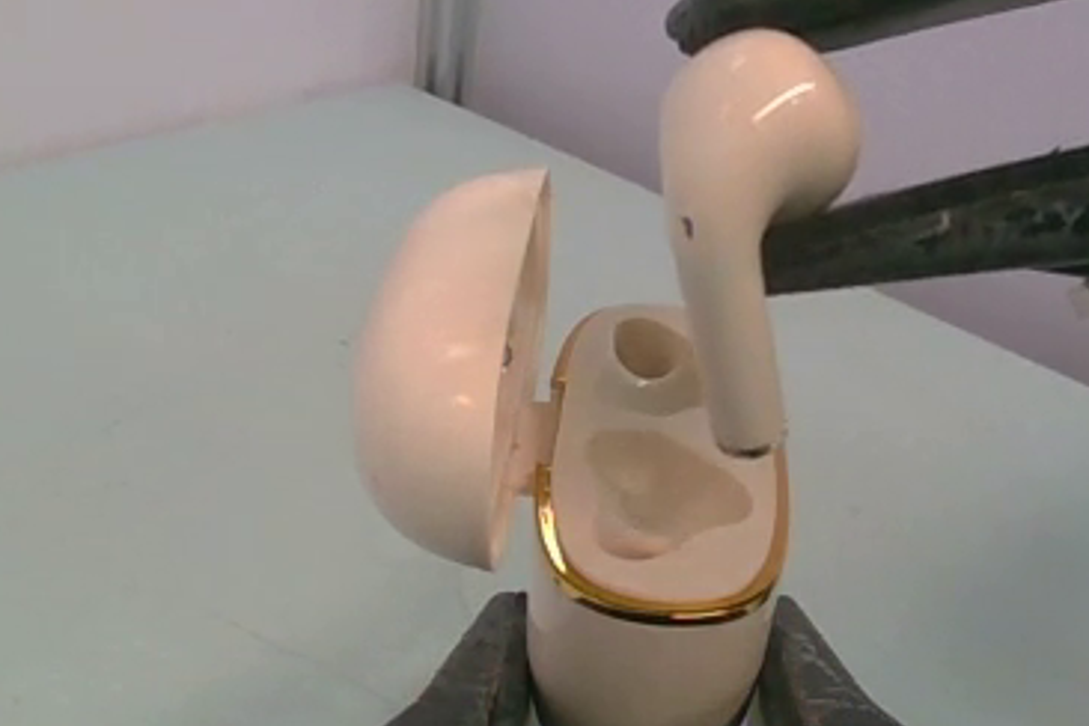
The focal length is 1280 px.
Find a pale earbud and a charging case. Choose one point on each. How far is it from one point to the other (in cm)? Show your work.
Pale earbud: pixel (760, 123), depth ~ 9.0 cm
Charging case: pixel (656, 569), depth ~ 10.7 cm
Offset in the image plane ~ 3.3 cm
Depth offset = 10.7 - 9.0 = 1.7 cm
Distance = sqrt(offset in the image plane**2 + depth offset**2) = sqrt(3.3**2 + 1.7**2) = 3.7 cm
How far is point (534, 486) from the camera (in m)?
0.113
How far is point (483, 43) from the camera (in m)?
0.908
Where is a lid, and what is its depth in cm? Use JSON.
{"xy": [444, 355], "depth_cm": 10.0}
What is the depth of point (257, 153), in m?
0.769
